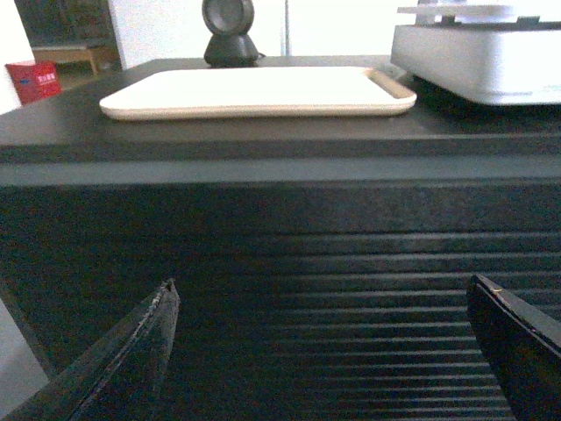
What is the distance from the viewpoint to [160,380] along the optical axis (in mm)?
89

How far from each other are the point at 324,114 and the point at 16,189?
272mm

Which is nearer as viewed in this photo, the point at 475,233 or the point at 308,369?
the point at 475,233

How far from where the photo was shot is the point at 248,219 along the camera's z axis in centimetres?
30.1

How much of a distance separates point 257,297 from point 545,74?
30.7 centimetres

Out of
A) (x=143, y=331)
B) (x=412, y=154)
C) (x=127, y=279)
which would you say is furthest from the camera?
(x=127, y=279)

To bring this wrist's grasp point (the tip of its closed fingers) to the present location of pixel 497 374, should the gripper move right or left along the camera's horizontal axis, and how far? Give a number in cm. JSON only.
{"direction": "right", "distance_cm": 4.3}

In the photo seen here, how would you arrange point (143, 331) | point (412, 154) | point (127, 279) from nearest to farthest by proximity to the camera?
point (143, 331) → point (412, 154) → point (127, 279)

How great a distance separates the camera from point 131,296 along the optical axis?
34.3cm

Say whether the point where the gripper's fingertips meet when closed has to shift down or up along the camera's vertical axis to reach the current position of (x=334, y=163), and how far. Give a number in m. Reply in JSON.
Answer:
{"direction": "up", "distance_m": 0.065}

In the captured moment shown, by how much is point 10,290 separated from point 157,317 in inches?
13.93

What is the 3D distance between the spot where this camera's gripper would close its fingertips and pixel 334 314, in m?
0.269

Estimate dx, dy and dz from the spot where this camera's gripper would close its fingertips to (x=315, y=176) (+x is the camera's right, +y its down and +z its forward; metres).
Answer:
(0.013, -0.055, 0.182)

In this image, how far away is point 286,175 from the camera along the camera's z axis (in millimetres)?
284

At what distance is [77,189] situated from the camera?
29.3 centimetres

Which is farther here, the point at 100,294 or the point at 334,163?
the point at 100,294

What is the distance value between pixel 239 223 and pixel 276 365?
0.185 m

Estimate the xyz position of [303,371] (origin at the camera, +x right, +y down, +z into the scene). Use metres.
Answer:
(0.018, 0.176, 0.396)

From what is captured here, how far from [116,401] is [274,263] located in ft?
0.823

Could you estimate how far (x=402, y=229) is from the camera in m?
0.304

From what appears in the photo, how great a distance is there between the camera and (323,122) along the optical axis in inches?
11.91

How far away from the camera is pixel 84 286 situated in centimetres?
34.1

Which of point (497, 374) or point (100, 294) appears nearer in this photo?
point (497, 374)

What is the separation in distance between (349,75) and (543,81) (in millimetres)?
247

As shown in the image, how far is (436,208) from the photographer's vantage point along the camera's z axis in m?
0.292

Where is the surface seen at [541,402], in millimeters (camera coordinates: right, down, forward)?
(53, 39, 73)

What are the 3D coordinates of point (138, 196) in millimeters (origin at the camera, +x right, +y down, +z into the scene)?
(-125, -18, 295)
